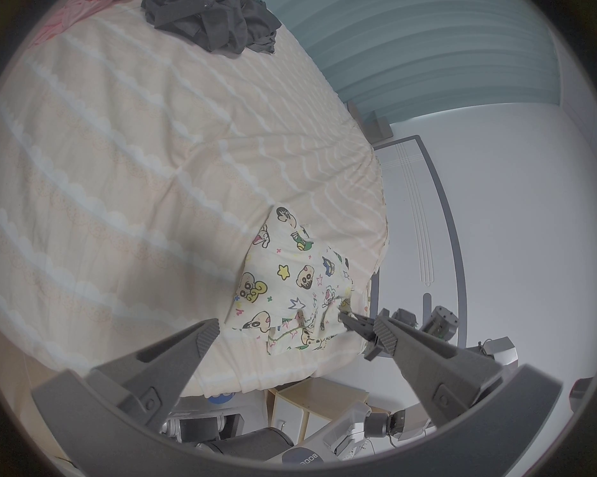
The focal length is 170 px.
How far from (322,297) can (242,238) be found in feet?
0.604

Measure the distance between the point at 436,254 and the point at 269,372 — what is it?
0.873 m

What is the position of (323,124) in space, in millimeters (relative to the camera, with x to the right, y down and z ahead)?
(102, -449, 571)

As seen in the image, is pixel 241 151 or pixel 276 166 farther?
pixel 276 166

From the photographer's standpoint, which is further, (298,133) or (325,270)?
(298,133)

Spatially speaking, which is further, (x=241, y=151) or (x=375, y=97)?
(x=375, y=97)

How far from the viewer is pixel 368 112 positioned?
1.248 metres

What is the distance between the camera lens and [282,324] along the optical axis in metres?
0.246

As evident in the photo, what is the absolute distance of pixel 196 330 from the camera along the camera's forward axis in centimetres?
7.0

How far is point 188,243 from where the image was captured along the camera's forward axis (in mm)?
173

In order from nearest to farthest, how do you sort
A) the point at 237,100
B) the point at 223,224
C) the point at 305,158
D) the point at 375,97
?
the point at 223,224, the point at 237,100, the point at 305,158, the point at 375,97

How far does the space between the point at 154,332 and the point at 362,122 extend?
178.4 cm

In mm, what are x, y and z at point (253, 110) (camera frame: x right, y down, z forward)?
(-92, -264, 282)

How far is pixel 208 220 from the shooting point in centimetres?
20.0

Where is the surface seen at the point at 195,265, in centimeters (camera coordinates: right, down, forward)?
(-12.4, 3.2, 17.7)

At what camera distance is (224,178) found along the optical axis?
8.76 inches

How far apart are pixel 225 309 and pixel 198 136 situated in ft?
0.807

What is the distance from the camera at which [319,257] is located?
1.055 ft

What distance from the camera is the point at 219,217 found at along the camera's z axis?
0.213 metres

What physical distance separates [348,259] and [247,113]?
1.583 ft

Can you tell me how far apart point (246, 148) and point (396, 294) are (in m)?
0.860

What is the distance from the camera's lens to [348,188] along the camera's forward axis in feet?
1.912

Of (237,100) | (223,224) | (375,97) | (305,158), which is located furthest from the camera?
(375,97)
